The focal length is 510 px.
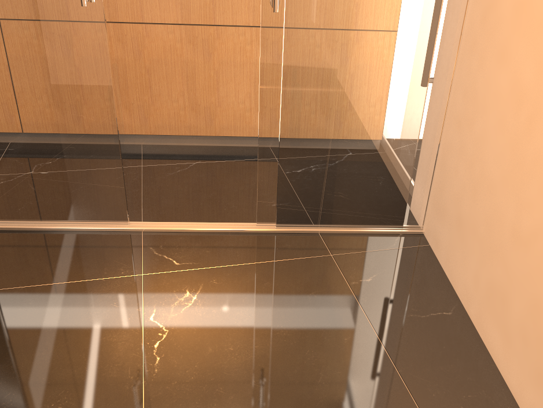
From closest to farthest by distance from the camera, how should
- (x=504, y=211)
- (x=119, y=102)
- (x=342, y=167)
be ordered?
(x=504, y=211) < (x=342, y=167) < (x=119, y=102)

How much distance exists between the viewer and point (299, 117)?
2.67m

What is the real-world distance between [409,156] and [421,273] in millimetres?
633

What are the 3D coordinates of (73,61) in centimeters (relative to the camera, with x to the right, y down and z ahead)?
(-97, -70, 252)

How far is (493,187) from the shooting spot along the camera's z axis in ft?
7.10

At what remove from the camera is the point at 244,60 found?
3.74 meters

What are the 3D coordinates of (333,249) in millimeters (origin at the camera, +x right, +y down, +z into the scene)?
(342, 252, 2847)

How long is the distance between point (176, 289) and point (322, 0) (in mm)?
1534

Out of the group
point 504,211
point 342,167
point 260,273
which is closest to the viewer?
point 504,211

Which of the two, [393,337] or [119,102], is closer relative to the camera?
[393,337]

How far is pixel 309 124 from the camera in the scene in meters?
2.69

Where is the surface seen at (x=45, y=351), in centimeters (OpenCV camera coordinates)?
(-93, 60, 212)

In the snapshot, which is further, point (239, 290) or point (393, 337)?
point (239, 290)

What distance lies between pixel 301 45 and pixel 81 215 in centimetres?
155

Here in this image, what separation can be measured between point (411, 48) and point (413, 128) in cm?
42

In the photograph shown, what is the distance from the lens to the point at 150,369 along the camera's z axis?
205cm

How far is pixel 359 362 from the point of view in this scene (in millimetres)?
2114

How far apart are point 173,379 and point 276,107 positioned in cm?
142

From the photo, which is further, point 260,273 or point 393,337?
point 260,273

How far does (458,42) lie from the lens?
251 centimetres

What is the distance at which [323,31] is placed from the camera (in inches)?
96.9

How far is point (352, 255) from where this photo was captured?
280 centimetres

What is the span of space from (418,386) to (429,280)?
2.38 feet
